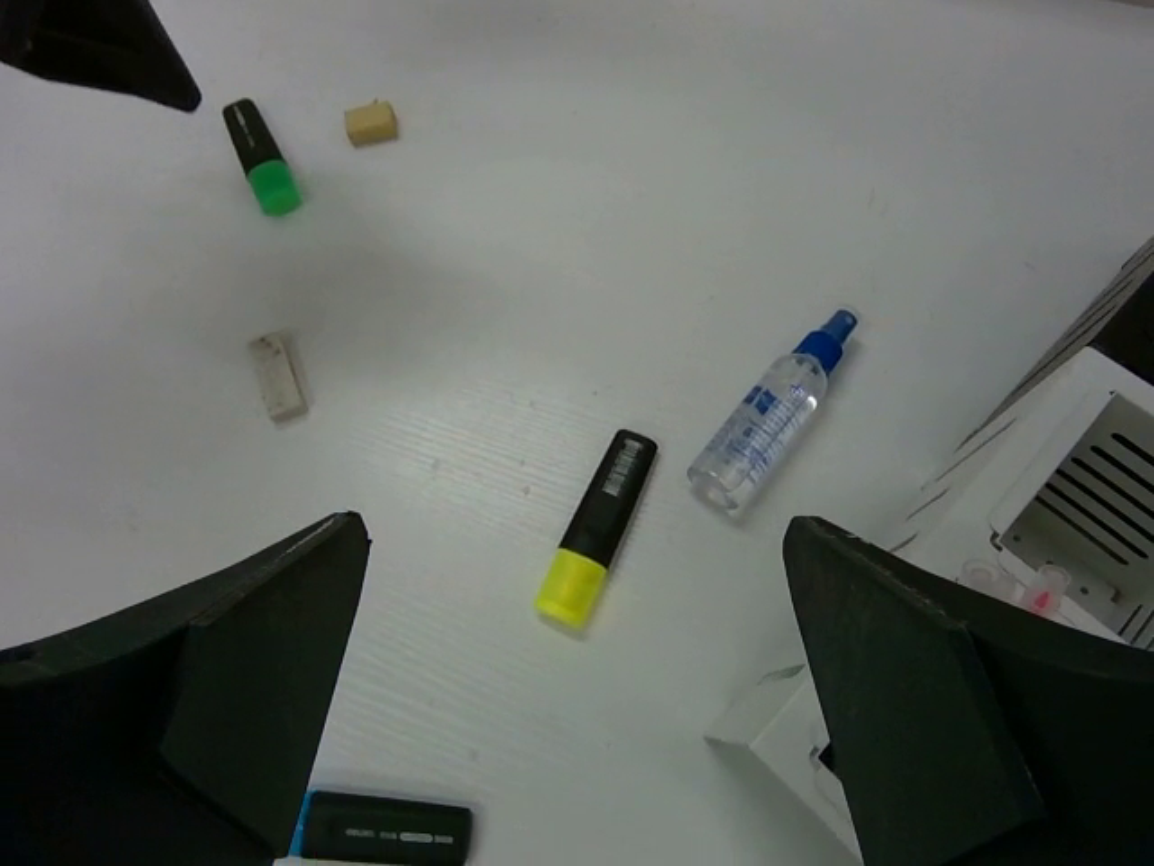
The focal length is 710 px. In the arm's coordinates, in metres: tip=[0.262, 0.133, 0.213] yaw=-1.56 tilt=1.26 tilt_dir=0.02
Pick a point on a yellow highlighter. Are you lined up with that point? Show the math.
Yellow highlighter: at (570, 590)
Going straight down, the gripper lands at: (605, 648)
Gap right in the image ~ -0.016 m
Gap up in the image ~ 0.025 m
Image right, in the arm's axes = (cos(yaw), sin(yaw)) = (cos(-1.56), sin(-1.56)) = (0.011, -1.000)
Image up, in the arm's axes = (-sin(yaw), cos(yaw)) = (1.000, 0.011)
Move = gap right * image right + gap up * image up = -0.016 * (0.011, -1.000) + 0.025 * (1.000, 0.011) = (0.025, 0.016) m
Target = tip + move = (0.262, 0.133) + (0.025, 0.016) = (0.287, 0.149) m
Distance to move = sqrt(0.025**2 + 0.016**2) = 0.030 m
Lined up (within 0.02 m)? 0.030 >= 0.02, so no
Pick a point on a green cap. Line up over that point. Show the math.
Green cap: at (274, 188)
Going straight down, the gripper lands at: (605, 648)
Gap right in the image ~ -0.206 m
Gap up in the image ~ 0.284 m
Image right, in the arm's axes = (cos(yaw), sin(yaw)) = (cos(-1.56), sin(-1.56)) = (0.011, -1.000)
Image up, in the arm's axes = (-sin(yaw), cos(yaw)) = (1.000, 0.011)
Move = gap right * image right + gap up * image up = -0.206 * (0.011, -1.000) + 0.284 * (1.000, 0.011) = (0.282, 0.209) m
Target = tip + move = (0.262, 0.133) + (0.282, 0.209) = (0.544, 0.342) m
Distance to move = sqrt(0.282**2 + 0.209**2) = 0.351 m
Lined up before the move (within 0.02 m)? 0.351 >= 0.02, so no
